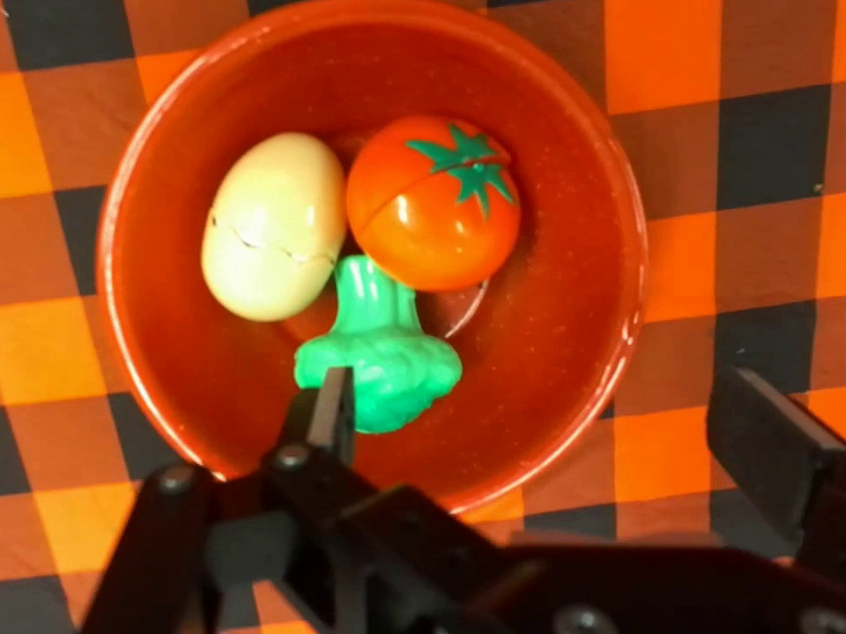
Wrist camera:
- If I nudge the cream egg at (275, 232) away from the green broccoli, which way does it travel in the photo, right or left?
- left
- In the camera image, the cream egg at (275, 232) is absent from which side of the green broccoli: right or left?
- right
